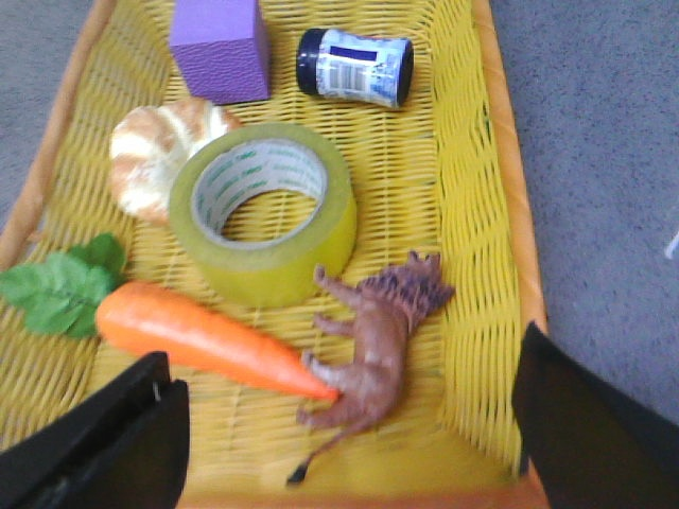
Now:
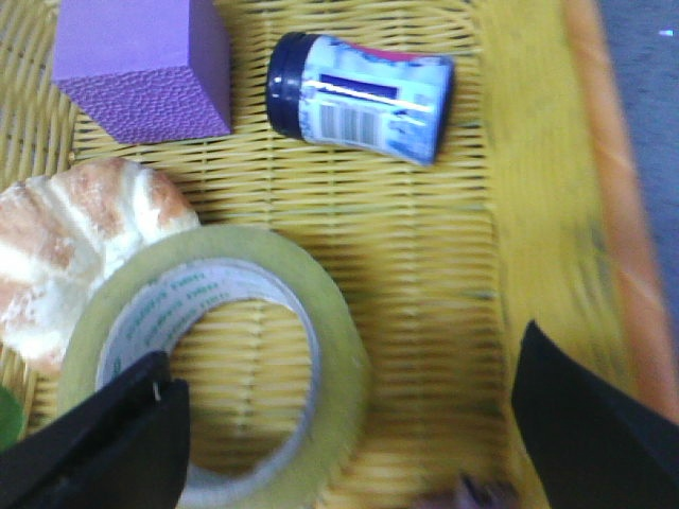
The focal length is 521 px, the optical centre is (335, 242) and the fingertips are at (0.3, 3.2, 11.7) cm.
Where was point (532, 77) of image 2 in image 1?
[457, 52]
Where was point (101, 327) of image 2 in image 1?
[194, 173]
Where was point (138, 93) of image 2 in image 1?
[217, 59]
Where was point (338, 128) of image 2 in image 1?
[340, 81]
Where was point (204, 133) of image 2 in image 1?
[251, 96]
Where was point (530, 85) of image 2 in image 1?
[457, 56]
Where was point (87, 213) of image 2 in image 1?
[184, 122]
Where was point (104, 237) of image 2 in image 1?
[192, 139]
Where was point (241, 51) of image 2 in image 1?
[276, 54]
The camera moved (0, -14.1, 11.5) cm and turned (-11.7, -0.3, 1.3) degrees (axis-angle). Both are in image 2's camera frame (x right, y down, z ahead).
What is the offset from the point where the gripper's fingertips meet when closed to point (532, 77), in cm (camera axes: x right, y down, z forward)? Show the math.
In image 1: (457, 52)
Lens distortion: small
Without the rotation = (457, 52) rotated by (11.7, 0.3, -1.3) degrees = (467, -84)
Shift in y = -84 − 77 = -161 px
Pixels from centre = -84 − 242 = -326 px
Depth = (focal length × move down − pixels from centre × move ahead) / shift = (521 × (-14.1) − (-326) × 11.5) / (-161) = (-7346.1 − (-3749)) / (-161) = -3597.1 / (-161) = 22.3 cm
Right of the camera ≈ 8.3 cm
Down from the camera ≈ -7.0 cm
From the fingertips = (right, down, depth) − fingertips = (8.3, -7.0, 22.3) − (0.3, 3.2, 11.7) = (8.0, -10.2, 10.6) cm
Between the fingers? no
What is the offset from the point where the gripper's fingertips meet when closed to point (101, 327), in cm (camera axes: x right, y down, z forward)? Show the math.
In image 1: (194, 173)
Lens distortion: small
Without the rotation = (194, 173) rotated by (11.7, 0.3, -1.3) degrees = (187, 64)
Shift in y = 64 − 327 = -263 px
Pixels from centre = 64 − 242 = -178 px
Depth = (focal length × move down − pixels from centre × move ahead) / shift = (521 × (-14.1) − (-178) × 11.5) / (-263) = (-7346.1 − (-2047)) / (-263) = -5299.1 / (-263) = 20.1 cm
Right of the camera = (x − centre x) × depth / focal length = (101 − 335) × 20.1 / 521 = -9.0 cm
Down from the camera = (y − centre y) × depth / focal length = (327 − 242) × 20.1 / 521 = 3.3 cm
From the fingertips = (right, down, depth) − fingertips = (-9.0, 3.3, 20.1) − (0.3, 3.2, 11.7) = (-9.3, 0.1, 8.4) cm
Between the fingers? no
